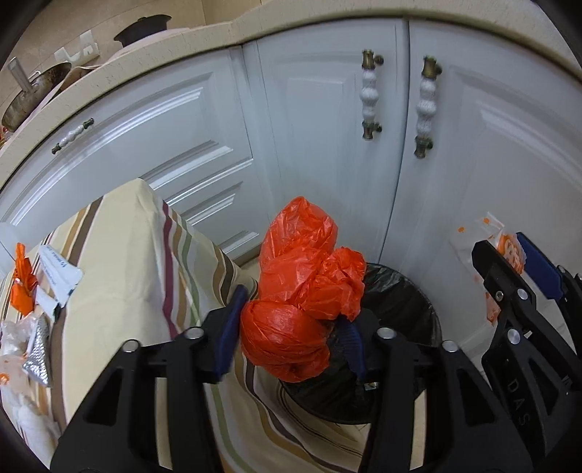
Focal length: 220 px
Input: Locate the striped cloth with one point. It may not be in the frame, in which case answer "none".
Output: (120, 255)
Input: Find a crumpled orange plastic bag. Give the pixel, then the depth in cm. It may not be in the frame, in which case answer "none".
Output: (298, 291), 9 centimetres
Input: Please compare pixel (268, 217) and pixel (293, 344) and say which is nearer to the camera.
Output: The nearer one is pixel (293, 344).
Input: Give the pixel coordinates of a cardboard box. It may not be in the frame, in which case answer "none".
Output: none
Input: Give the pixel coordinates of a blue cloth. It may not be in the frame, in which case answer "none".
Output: none
